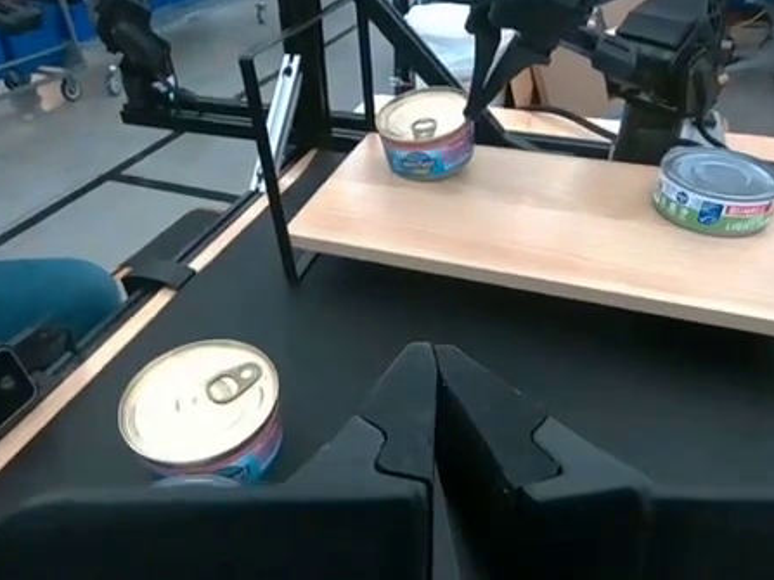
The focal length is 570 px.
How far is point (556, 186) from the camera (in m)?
0.474
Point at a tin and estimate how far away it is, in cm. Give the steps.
Position in the image: (426, 132)
Edges: (383, 146), (472, 123)
Size in pixels = √((472 − 383)² + (146 − 123)²) = 92 px
Physical size ≈ 7.6 cm
Depth = focal length × physical size / size in pixels = 570 × 7.6 / 92 = 47.1 cm
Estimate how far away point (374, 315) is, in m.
0.424
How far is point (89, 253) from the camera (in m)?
2.006
